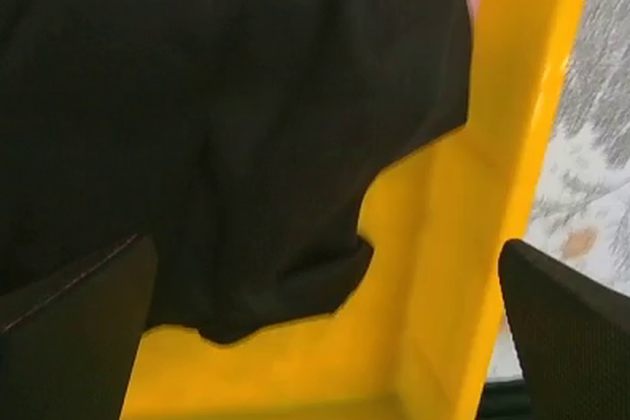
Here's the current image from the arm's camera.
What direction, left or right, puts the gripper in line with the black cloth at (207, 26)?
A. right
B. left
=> B
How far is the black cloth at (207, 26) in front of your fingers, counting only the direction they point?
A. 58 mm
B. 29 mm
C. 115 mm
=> A
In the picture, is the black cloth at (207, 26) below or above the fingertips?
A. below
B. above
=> B
